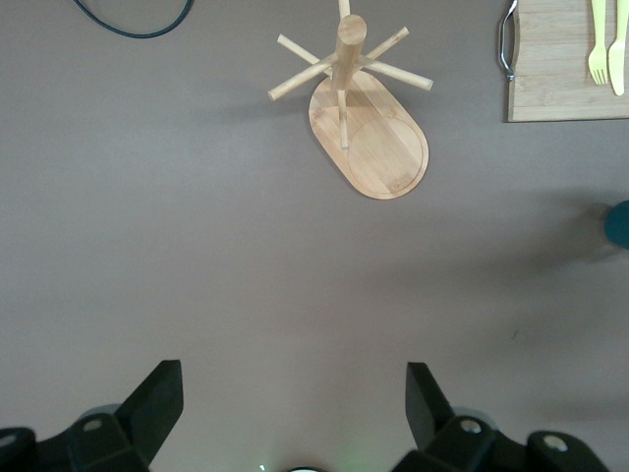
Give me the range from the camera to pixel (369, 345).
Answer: It's 66.8 centimetres away.
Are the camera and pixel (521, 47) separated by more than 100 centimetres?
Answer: no
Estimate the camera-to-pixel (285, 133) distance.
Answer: Somewhere near 60.9 centimetres.
